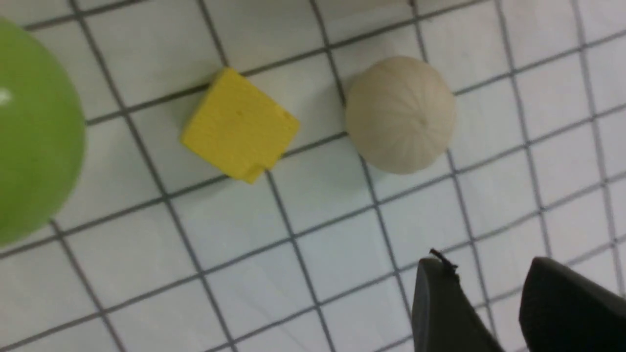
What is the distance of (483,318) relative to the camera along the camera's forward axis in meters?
0.265

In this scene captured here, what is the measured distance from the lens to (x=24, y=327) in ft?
0.657

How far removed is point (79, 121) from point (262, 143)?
0.209 ft

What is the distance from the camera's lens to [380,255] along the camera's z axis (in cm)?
23.9

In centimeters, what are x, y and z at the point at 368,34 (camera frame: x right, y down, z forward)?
(2.6, -7.1, 21.5)

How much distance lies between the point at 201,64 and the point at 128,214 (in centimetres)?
7.6

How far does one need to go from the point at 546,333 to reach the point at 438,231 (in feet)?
0.476

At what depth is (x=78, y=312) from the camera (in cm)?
20.5

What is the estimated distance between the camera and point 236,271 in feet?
0.722

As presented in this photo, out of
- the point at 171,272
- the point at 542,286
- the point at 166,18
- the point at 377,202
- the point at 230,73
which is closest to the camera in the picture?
the point at 542,286

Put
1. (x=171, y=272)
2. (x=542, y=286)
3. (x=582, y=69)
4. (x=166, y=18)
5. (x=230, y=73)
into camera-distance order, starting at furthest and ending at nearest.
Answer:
(x=582, y=69) > (x=171, y=272) > (x=166, y=18) > (x=230, y=73) > (x=542, y=286)

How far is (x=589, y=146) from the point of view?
263 mm

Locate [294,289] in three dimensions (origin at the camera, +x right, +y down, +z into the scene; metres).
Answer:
(-0.011, 0.056, 0.230)

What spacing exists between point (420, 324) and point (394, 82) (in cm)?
11.6

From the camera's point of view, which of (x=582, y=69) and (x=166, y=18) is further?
(x=582, y=69)

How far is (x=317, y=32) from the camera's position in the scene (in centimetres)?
20.7

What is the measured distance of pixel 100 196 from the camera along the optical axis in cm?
19.6

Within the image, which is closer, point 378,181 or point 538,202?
point 378,181

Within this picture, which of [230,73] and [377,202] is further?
[377,202]

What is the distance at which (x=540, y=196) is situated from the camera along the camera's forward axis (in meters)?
0.260

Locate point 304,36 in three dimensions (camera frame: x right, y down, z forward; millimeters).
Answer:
(-5, -67, 206)

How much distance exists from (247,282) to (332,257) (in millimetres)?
46

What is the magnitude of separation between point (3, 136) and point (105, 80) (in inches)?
2.71
